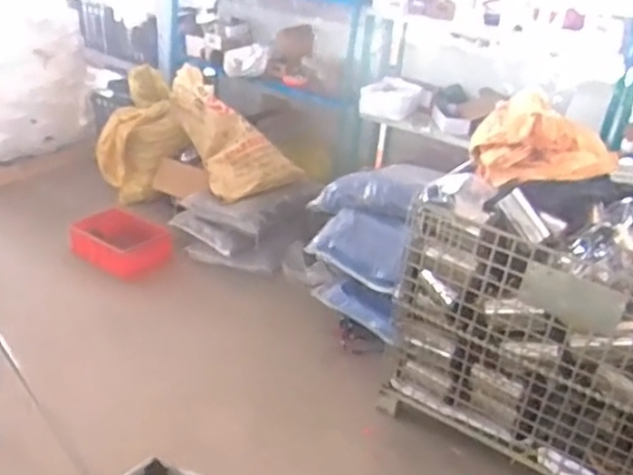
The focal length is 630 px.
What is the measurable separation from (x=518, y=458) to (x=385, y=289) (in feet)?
2.32

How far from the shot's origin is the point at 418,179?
7.516 feet

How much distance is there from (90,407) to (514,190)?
1.41 metres

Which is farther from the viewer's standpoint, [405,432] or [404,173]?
[404,173]

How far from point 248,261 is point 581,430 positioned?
1.44 metres

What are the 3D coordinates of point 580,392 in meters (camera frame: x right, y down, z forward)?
(0.689, 0.404, 1.611)

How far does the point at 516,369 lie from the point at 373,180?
92.1 cm

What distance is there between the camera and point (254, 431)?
195.9 cm

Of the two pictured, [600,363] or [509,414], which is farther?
[509,414]

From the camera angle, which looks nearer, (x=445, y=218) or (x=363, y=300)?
(x=445, y=218)

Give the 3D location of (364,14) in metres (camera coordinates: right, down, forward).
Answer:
(0.208, -0.961, 2.749)

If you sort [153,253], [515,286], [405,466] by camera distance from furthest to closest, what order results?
[153,253] > [405,466] > [515,286]

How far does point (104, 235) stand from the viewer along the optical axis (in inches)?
100.32

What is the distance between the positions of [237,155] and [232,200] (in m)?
0.21

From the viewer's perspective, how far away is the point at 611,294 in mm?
1519

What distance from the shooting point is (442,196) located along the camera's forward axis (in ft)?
5.59

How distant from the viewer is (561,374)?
5.354ft

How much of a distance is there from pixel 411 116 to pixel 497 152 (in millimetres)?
1061

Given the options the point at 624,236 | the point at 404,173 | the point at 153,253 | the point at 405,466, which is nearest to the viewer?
the point at 624,236

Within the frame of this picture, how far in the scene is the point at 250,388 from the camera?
2004 millimetres

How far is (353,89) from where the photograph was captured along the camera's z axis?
2.88 metres

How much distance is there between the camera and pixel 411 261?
1.80m

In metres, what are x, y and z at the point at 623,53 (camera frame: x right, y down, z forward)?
(1.107, -0.664, 2.266)
